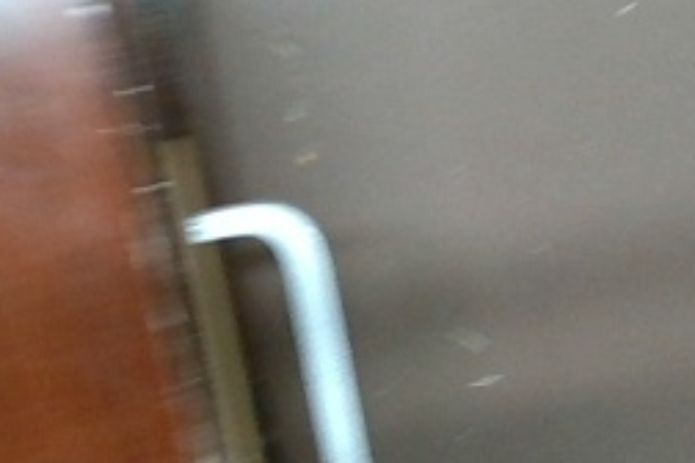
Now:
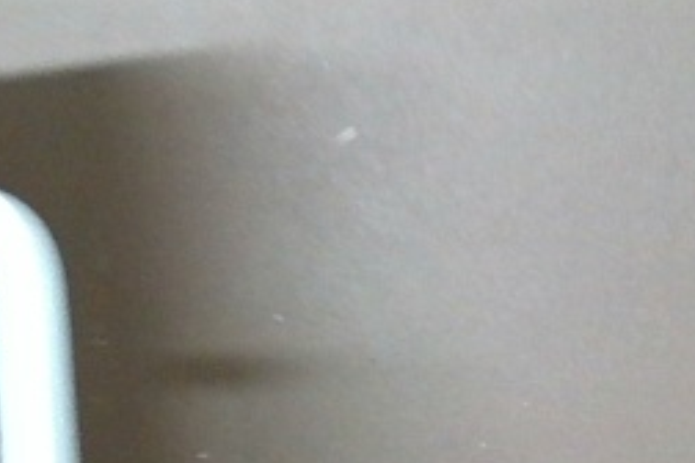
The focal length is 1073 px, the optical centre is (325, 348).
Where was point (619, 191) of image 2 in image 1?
out of view
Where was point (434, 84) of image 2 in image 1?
out of view
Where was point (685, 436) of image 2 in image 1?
out of view
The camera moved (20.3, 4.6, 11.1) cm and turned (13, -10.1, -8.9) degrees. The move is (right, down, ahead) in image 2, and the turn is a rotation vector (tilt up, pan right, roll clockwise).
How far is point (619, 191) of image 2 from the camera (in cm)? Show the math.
Match in image 1: out of view, so can't triangulate
Depth ≈ 29.6 cm
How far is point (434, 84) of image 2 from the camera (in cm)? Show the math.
Match in image 1: out of view, so can't triangulate
Depth ≈ 30.3 cm
